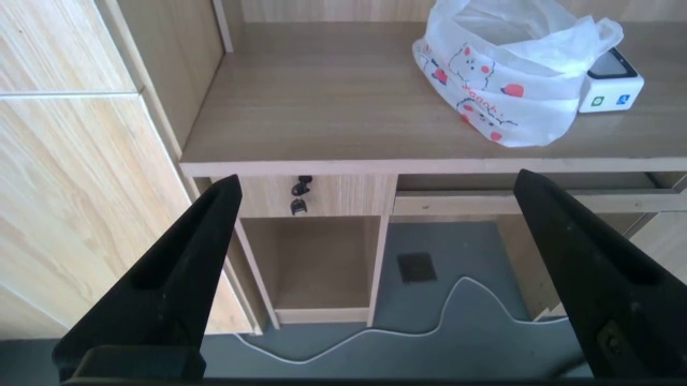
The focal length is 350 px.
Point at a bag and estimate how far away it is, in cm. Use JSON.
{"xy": [515, 70], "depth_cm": 44.9}
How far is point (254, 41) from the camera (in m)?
0.685
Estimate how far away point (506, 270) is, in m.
1.097
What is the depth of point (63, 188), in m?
0.491
